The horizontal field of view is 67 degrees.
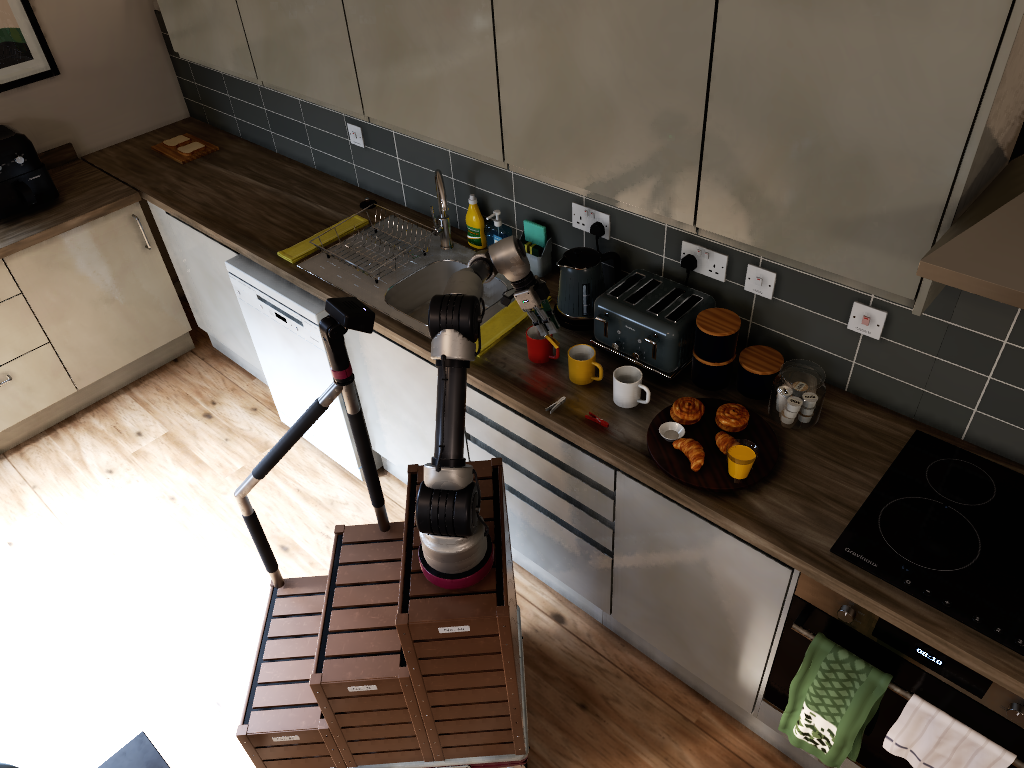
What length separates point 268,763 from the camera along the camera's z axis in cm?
215.9

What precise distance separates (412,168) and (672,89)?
151.9 cm

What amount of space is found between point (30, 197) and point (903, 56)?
328.7 cm

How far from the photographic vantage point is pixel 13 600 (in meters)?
2.908

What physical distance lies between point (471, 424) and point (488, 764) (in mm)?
1001

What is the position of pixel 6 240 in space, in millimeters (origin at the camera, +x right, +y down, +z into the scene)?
(-2061, -585, 3144)

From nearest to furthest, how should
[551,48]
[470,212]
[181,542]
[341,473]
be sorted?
1. [551,48]
2. [470,212]
3. [181,542]
4. [341,473]

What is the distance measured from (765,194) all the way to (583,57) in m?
0.528

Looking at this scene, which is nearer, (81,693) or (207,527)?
(81,693)

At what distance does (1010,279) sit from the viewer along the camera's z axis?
1244 millimetres

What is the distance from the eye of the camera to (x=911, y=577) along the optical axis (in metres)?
1.671

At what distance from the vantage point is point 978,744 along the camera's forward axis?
1582mm

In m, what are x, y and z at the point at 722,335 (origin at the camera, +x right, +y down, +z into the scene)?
(0.558, -0.129, 2.046)

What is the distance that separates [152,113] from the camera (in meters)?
3.925

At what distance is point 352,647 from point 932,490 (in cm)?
147.8

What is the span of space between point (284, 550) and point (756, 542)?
190.9 cm

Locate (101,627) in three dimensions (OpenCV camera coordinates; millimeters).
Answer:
(-1486, 882, 2793)

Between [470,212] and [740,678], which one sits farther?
[470,212]

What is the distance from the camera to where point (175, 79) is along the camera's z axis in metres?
3.941

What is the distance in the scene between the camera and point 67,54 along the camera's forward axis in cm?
353.9

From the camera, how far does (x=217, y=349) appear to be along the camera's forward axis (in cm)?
403.0

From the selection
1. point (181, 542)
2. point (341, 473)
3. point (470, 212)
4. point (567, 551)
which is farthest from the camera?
point (341, 473)

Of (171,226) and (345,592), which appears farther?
(171,226)
